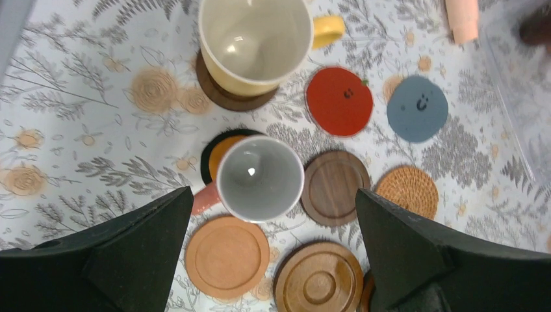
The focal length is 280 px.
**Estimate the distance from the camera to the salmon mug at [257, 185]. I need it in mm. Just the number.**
291

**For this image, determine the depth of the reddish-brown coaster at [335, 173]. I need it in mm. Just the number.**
323

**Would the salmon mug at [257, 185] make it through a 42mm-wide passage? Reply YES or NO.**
NO

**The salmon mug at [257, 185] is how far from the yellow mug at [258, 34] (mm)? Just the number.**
153

